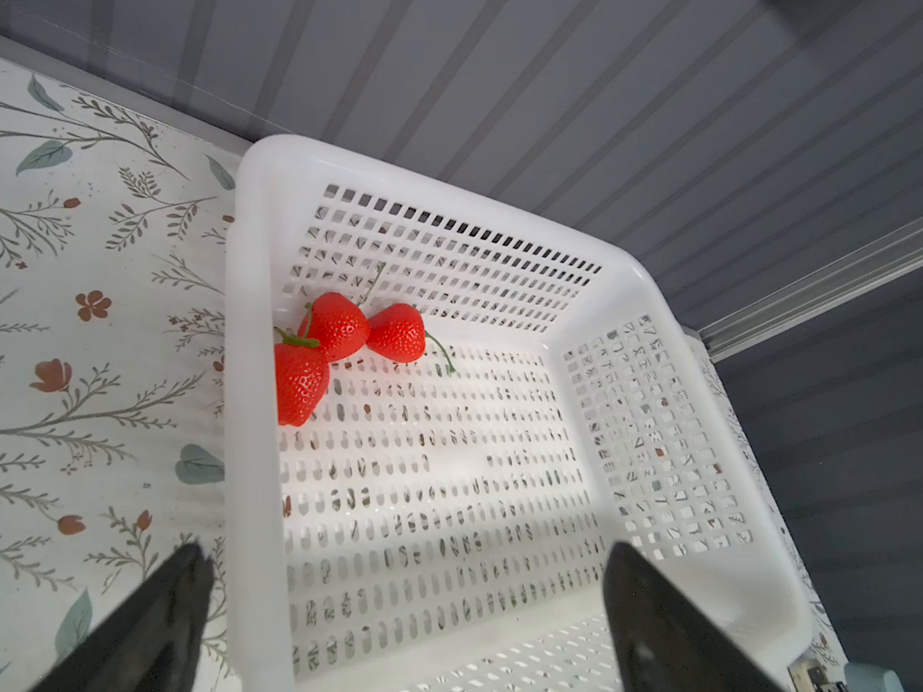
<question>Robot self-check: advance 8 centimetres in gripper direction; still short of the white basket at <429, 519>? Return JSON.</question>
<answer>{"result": true}</answer>
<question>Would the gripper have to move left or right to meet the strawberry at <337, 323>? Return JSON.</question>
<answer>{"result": "left"}</answer>
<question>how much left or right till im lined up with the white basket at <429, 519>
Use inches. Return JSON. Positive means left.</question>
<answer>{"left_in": -0.7}</answer>
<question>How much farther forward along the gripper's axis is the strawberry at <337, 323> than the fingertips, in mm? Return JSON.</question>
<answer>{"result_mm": 176}</answer>
